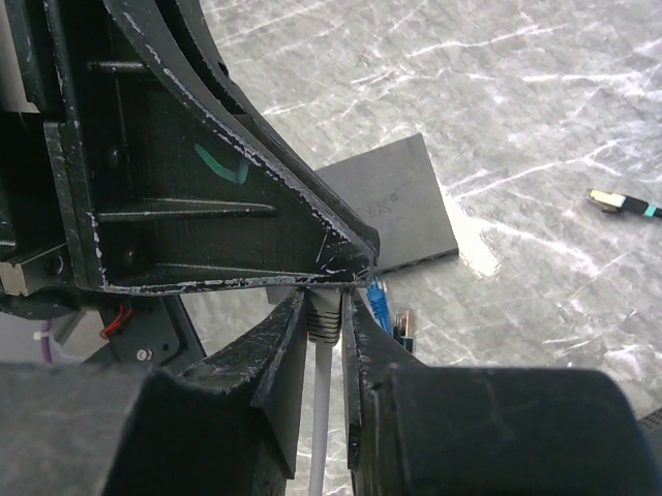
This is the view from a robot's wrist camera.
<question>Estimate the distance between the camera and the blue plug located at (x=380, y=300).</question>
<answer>12.6 in.</answer>
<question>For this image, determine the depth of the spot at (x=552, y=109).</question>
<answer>12.8 in.</answer>
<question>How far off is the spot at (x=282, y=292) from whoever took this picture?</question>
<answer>14.1 in.</answer>
